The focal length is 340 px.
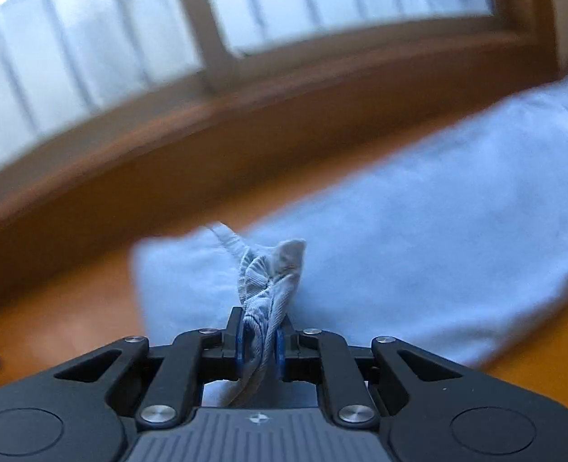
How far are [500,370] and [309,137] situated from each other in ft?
1.021

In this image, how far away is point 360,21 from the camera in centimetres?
52.4

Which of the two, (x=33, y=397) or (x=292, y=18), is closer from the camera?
(x=33, y=397)

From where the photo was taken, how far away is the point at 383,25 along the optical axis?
0.518 m

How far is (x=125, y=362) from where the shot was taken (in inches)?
2.82

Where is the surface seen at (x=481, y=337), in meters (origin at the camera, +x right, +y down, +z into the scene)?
(0.109, 0.057, 0.155)

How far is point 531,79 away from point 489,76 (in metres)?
0.181

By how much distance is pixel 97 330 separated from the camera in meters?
0.260

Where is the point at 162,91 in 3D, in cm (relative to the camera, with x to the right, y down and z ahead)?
(-18.0, -21.2, 45.4)

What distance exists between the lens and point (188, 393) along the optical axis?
63 millimetres

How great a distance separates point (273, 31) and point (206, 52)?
0.415 feet

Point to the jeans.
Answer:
[421,231]

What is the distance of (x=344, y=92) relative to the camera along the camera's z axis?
37.9 cm

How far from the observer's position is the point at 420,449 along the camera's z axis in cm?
4.6

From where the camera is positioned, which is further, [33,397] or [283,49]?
[283,49]

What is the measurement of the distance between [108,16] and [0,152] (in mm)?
289

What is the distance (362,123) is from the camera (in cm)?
40.0
